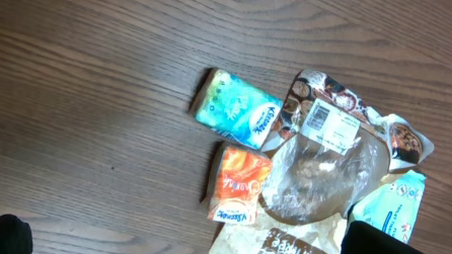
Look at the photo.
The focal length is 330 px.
(1) Sideways adjustment for the white barcode label at [329, 128]?
Solution: 14.4 cm to the right
(2) Looking down the gripper's axis, how far ahead of the tips is the white barcode label at [329, 128]?
Solution: About 21.8 cm
